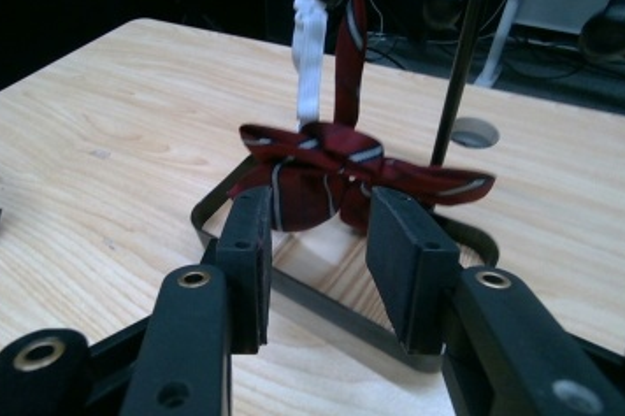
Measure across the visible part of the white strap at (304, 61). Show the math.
Actual size ≈ 1.4 cm
Endpoints: (294, 61), (322, 63)
Apparent size = √((322 - 294)² + (63 - 61)²) = 28 px
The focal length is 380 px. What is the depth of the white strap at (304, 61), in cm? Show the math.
Distance from the camera = focal length × actual size / apparent size = 380 × 1.4 / 28 = 19.0 cm
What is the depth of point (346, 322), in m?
0.233
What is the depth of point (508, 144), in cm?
34.9
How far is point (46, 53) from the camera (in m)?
1.049
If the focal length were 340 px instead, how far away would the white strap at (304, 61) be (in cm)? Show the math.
Distance from the camera = focal length × actual size / apparent size = 340 × 1.4 / 28 = 17.0 cm
